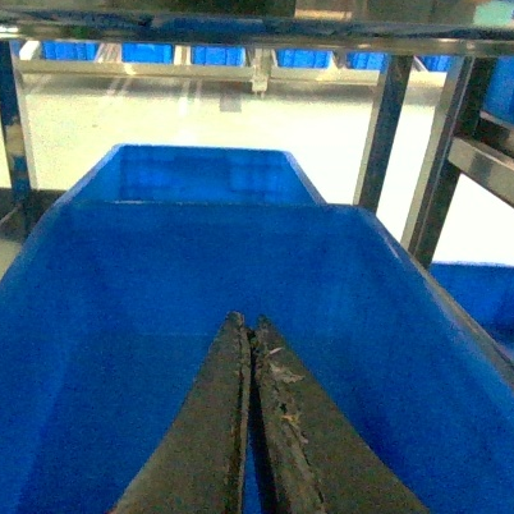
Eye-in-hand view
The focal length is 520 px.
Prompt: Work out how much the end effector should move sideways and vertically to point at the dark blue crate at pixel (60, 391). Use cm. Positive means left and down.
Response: [13.8, 31.9]

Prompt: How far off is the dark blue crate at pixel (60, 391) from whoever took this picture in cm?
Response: 49.1

